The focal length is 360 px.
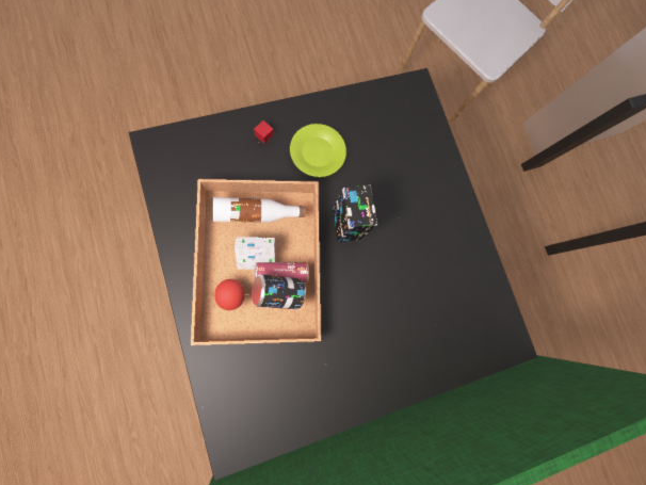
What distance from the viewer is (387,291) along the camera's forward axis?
3.232 ft

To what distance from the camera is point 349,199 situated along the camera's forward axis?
827mm

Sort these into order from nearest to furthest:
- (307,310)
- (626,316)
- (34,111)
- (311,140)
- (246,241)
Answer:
(246,241), (307,310), (311,140), (34,111), (626,316)

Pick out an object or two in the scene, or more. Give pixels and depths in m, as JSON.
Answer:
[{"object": "plate", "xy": [318, 150], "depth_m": 1.034}, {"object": "block", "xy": [263, 131], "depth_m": 0.992}, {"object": "can", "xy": [278, 292], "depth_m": 0.816}]

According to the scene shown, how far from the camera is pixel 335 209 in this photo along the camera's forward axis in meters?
0.969

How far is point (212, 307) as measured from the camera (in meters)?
0.925

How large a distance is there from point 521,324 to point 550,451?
19.72 inches

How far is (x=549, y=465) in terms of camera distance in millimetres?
539

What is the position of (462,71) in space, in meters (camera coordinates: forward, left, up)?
(2.080, -0.795, 0.977)

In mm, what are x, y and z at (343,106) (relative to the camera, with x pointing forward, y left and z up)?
(1073, -60, 402)

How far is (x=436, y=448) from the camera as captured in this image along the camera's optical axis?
2.235ft

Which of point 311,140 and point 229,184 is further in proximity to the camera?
point 311,140

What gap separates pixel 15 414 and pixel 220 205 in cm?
146.9

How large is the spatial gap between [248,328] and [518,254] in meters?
1.579

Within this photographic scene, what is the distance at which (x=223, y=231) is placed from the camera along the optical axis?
3.159 feet

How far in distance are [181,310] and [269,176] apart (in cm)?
42.1

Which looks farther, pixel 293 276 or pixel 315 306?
pixel 315 306

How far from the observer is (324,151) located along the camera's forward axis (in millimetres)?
1035
